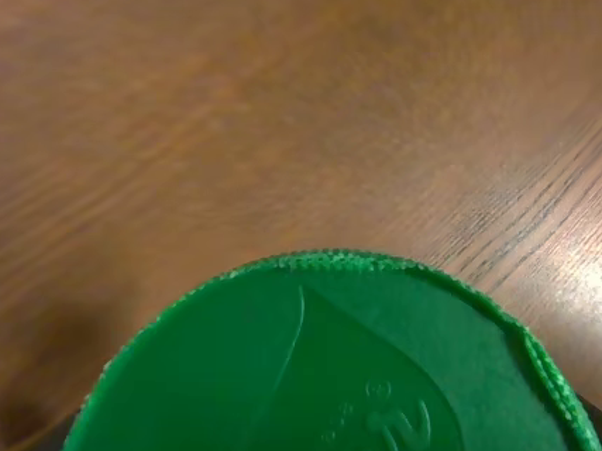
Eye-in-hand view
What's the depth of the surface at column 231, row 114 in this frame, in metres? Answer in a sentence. The distance from the camera to the surface at column 231, row 114 is 0.241 m.
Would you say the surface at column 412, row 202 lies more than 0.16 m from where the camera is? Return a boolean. true
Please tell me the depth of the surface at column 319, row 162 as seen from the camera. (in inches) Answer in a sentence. From the lens, the surface at column 319, row 162 is about 9.6 in away.
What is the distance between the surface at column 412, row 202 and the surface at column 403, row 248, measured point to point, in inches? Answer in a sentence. The distance of the surface at column 412, row 202 from the surface at column 403, row 248 is about 1.0 in.
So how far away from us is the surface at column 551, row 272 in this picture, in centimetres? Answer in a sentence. The surface at column 551, row 272 lies at roughly 25.1 cm from the camera.
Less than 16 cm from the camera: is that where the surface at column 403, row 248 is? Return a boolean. false
